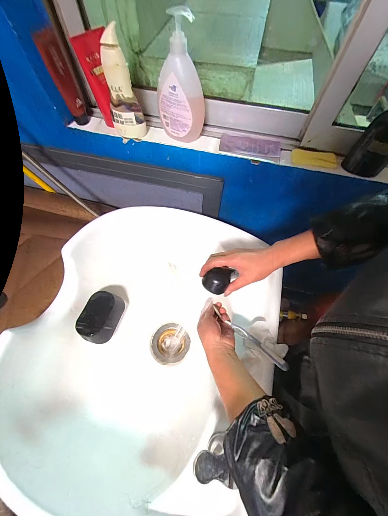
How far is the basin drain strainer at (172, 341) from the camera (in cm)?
62.9
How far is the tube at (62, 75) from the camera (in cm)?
46.9
